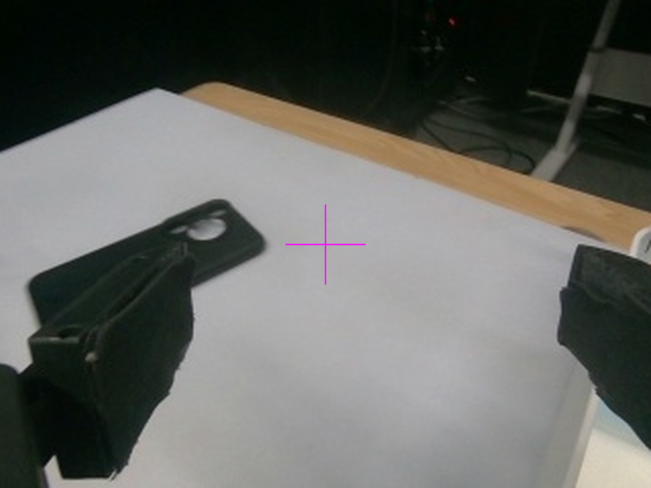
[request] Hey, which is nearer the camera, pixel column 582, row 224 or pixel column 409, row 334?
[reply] pixel column 409, row 334
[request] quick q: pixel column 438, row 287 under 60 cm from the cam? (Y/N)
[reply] Y
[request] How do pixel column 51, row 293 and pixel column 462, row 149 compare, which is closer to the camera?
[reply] pixel column 51, row 293
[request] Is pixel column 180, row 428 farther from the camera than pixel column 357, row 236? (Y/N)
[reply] N
